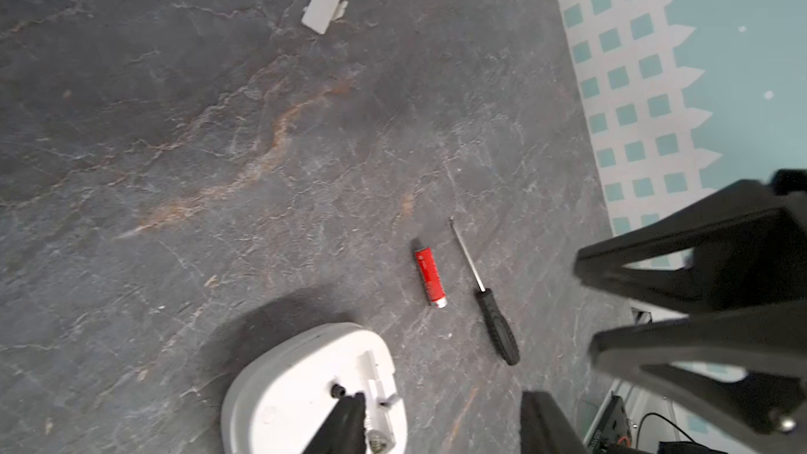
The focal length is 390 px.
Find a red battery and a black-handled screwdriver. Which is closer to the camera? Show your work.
Red battery: pixel (426, 262), depth ≈ 31.3 cm
Black-handled screwdriver: pixel (500, 330), depth ≈ 36.4 cm
Compare the depths: 31.3 < 36.4
Closer: red battery
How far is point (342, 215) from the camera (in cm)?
27.6
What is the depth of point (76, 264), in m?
0.174
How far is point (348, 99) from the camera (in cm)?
29.5
